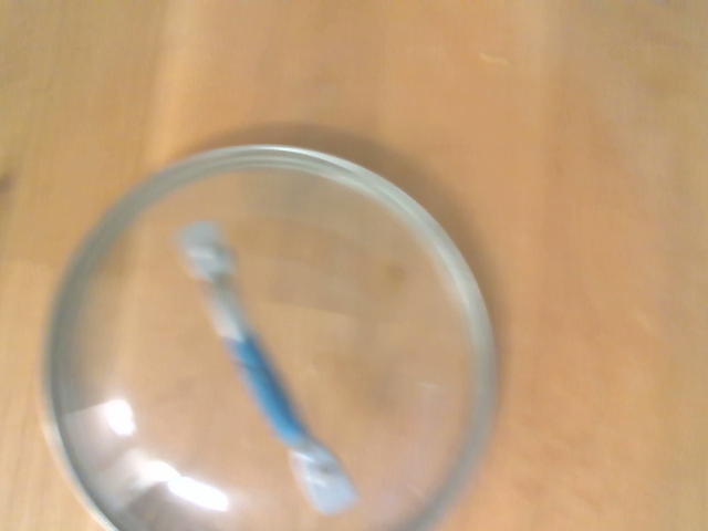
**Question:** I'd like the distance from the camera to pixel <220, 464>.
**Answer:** That's 24.9 cm.

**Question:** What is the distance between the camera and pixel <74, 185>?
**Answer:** Roughly 26.0 cm from the viewpoint.

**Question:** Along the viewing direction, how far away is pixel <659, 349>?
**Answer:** Close to 25.9 cm.

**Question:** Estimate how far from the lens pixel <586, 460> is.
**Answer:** Approximately 25.3 cm.

